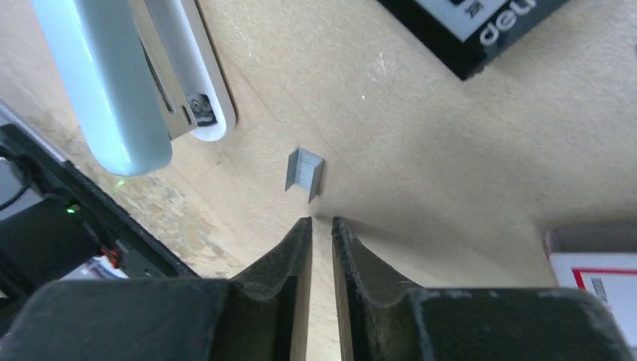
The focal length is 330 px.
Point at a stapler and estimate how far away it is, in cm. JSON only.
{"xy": [131, 48], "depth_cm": 10.3}
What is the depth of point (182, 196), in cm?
20.8
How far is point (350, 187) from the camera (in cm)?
13.7
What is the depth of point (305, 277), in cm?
10.0
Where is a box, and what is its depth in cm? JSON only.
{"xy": [467, 29], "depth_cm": 5.7}
